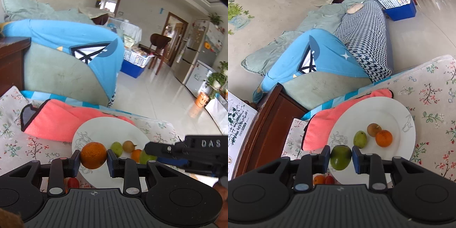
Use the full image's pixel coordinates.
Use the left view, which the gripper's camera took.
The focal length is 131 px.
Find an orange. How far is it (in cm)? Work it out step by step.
Pixel: (94, 155)
Edge pixels: (93, 141), (93, 169)
Apparent span = 169 - 141 = 28 px
Real span ≈ 2.9 cm
Depth = focal length · real span / apparent span = 131 · 2.9 / 28 = 13.6 cm
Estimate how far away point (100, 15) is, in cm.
142.7
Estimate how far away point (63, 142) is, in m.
0.286
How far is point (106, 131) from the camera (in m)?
0.322
